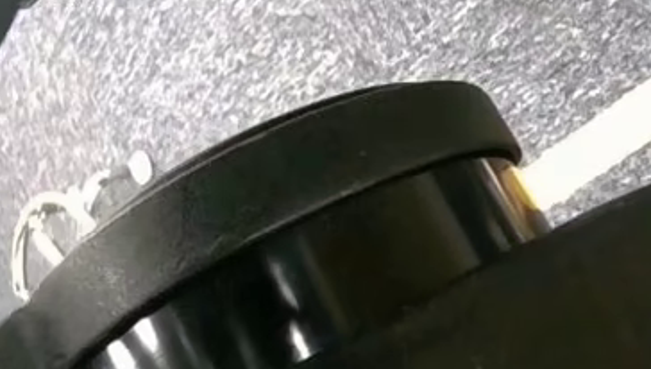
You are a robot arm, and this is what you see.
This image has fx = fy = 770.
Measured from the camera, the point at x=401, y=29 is 766 mm away.
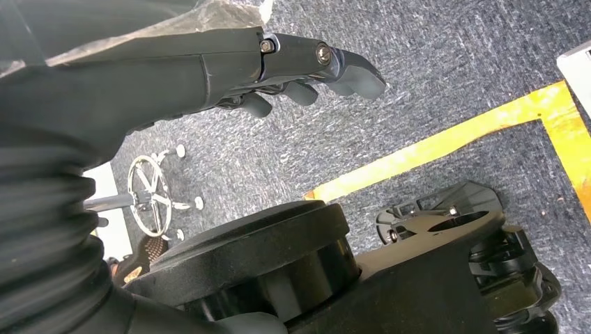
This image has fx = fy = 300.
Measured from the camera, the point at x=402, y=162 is 586 mm away.
